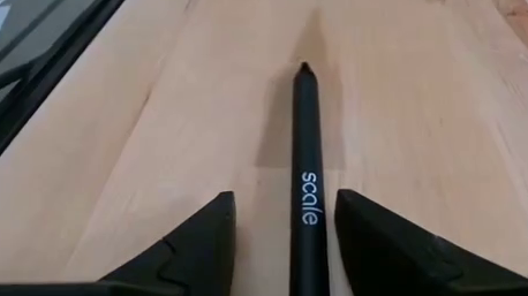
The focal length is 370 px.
* **fingertip distance (the black pen at <307, 183>):** 0.9cm
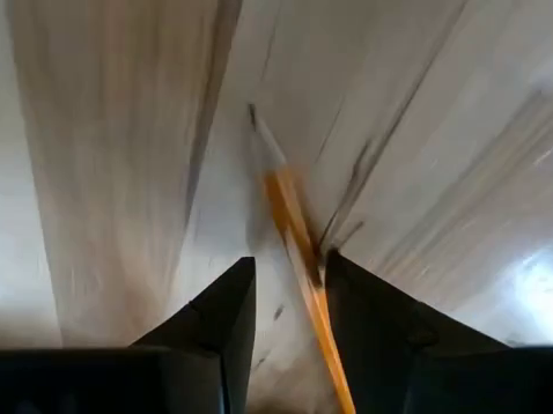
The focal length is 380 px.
* **fingertip distance (the thin orange pencil at <282, 206>):** 2.5cm
